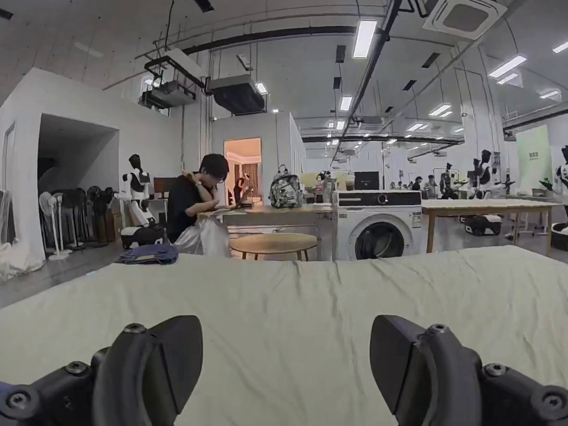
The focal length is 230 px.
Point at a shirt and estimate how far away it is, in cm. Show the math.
Position in the image: (182, 195)
Edges: (182, 233), (187, 178)
Span in pixels = √((187 - 182)² + (233 - 178)²) = 55 px
Physical span ≈ 42.0 cm
Depth = focal length · physical span / span in pixels = 230 · 42.0 / 55 = 175.6 cm
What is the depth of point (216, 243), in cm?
161.6
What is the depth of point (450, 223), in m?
4.82
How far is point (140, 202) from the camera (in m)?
3.36
